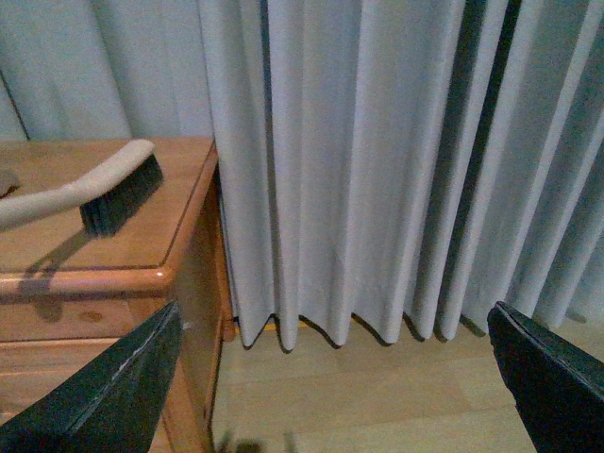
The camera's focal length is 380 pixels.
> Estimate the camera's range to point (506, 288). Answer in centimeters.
Around 84.9 cm.
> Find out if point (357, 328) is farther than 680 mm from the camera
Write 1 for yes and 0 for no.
1
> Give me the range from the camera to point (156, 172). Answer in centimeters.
Roughly 53.5 cm.
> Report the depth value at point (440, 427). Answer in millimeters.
Roughly 790 mm.
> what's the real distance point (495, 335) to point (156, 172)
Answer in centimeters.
I get 52.0 cm.
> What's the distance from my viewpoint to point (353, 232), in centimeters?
It's roughly 76.7 cm from the lens.
